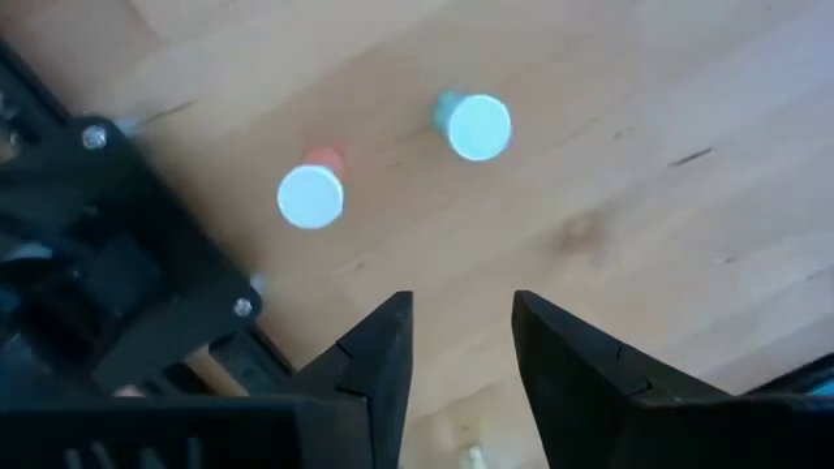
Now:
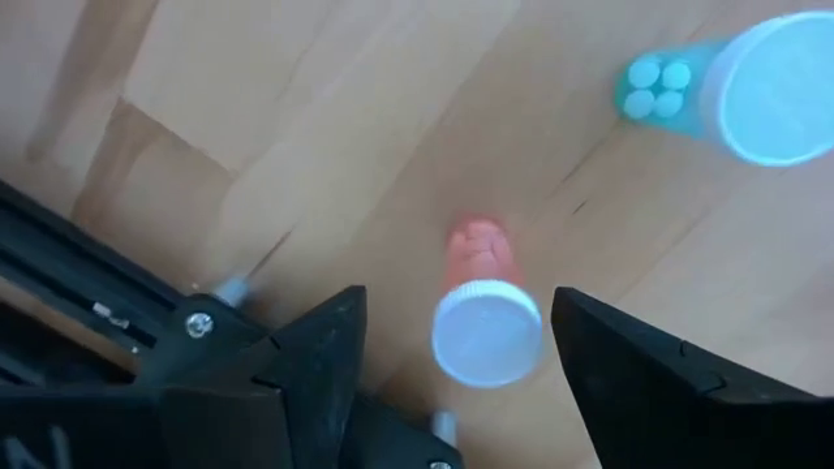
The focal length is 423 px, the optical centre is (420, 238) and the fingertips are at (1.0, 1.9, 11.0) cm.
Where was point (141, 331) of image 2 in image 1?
[27, 126]
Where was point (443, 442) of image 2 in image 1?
[254, 290]
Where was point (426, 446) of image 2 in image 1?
[241, 290]
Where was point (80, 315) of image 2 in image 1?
out of view
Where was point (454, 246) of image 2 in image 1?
[306, 158]
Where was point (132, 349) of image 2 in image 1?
[8, 138]
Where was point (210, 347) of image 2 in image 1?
[92, 160]
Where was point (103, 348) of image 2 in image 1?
out of view
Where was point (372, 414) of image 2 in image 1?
[209, 259]
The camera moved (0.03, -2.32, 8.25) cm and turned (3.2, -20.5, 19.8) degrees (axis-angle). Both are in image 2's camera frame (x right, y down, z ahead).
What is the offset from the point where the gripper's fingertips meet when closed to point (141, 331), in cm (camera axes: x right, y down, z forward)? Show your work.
Match in image 1: (27, 126)
Lens distortion: small
With the camera's turn undone = (27, 126) rotated by (-3.2, 20.5, -19.8) degrees = (238, 258)
Parallax in x = 238 - 141 = 97 px
Pixels from centre = 238 - 420 = -182 px
Depth = (focal length × move right - pixels from centre × move ahead) / parallax = (423 × 0.03 - (-182) × 8.25) / 97 = (12.69 - (-1501.5)) / 97 = 1514.19 / 97 = 15.6 cm
Right of the camera = (x - centre x) × depth / focal length = (141 - 420) × 15.6 / 423 = -10.3 cm
Down from the camera = (y - centre y) × depth / focal length = (331 - 238) × 15.6 / 423 = 3.4 cm
Offset = (right, down, depth) - fingertips = (-10.3, 3.4, 15.6) - (1.0, 1.9, 11.0) = (-11.3, 1.5, 4.6) cm
Between the fingers? no
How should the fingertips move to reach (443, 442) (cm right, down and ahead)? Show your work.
Match in image 1: (254, 290)
Lens distortion: small
With the camera's turn undone = (254, 290) rotated by (-3.2, 20.5, -19.8) degrees = (439, 335)
Parallax in y = 335 - 442 = -107 px
Pixels from centre = 335 - 238 = 97 px
Depth = (focal length × move down - pixels from centre × move ahead) / parallax = (423 × (-2.32) - 97 × 8.25) / (-107) = (-981.36 - 800.25) / (-107) = -1781.61 / (-107) = 16.7 cm
Right of the camera = (x - centre x) × depth / focal length = (443 - 420) × 16.7 / 423 = 0.9 cm
Down from the camera = (y - centre y) × depth / focal length = (442 - 238) × 16.7 / 423 = 8.1 cm
Offset = (right, down, depth) - fingertips = (0.9, 8.1, 16.7) - (1.0, 1.9, 11.0) = (-0.1, 6.2, 5.7) cm
Between the fingers? no
